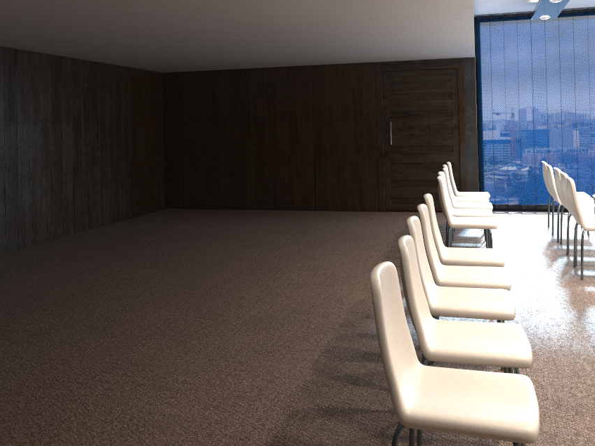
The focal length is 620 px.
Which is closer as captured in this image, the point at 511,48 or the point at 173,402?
the point at 173,402

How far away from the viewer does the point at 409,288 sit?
268 centimetres

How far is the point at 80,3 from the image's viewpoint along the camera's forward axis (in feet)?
15.7

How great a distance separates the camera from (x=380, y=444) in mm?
2939

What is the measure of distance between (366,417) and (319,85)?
25.1 feet

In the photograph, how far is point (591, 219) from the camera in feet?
19.5

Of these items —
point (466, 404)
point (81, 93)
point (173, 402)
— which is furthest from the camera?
point (81, 93)

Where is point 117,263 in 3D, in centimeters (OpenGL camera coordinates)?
(-193, -42, -680)

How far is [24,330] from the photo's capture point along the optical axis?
4634 mm

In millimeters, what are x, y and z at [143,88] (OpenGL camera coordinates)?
(-2623, 2266, -10275)

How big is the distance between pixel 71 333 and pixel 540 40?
8043 millimetres

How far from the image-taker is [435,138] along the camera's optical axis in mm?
9779

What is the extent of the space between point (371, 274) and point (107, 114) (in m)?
7.98

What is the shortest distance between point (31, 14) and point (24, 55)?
257 cm

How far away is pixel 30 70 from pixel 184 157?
372 centimetres

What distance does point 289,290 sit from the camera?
18.1 ft

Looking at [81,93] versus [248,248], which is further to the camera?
[81,93]

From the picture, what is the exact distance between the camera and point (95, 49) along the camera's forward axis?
7.58 meters

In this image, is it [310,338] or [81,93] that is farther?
[81,93]

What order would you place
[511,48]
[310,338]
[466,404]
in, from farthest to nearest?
[511,48] > [310,338] > [466,404]

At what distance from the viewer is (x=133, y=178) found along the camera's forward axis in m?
10.2

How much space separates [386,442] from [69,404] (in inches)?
65.0

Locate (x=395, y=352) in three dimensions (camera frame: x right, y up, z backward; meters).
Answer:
(0.36, -0.47, -2.39)
